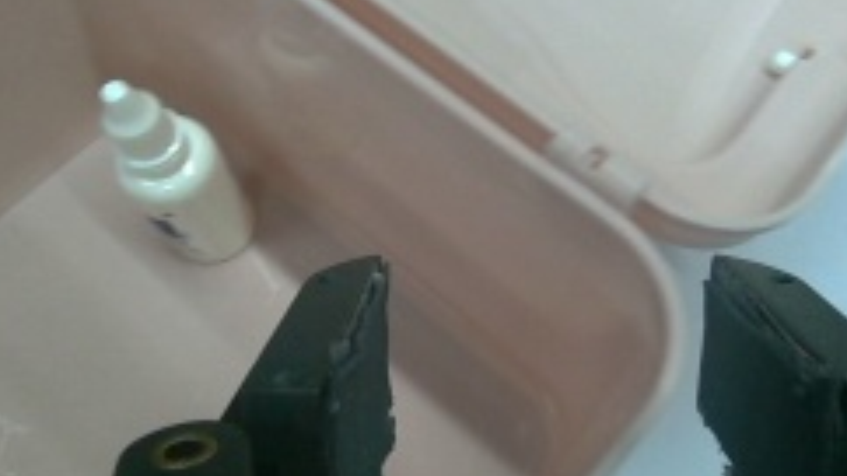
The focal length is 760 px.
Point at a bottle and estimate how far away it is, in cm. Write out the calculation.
Pixel: (176, 176)
Endpoints: (133, 200), (211, 136)
Apparent size = sqrt((211 - 133)^2 + (200 - 136)^2) = 101 px
Actual size ≈ 3.0 cm
Depth = focal length * actual size / apparent size = 760 * 3.0 / 101 = 22.6 cm
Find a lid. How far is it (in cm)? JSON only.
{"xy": [670, 5], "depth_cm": 21.0}
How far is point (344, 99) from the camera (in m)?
0.188
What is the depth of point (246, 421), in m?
0.072
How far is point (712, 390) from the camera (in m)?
0.096
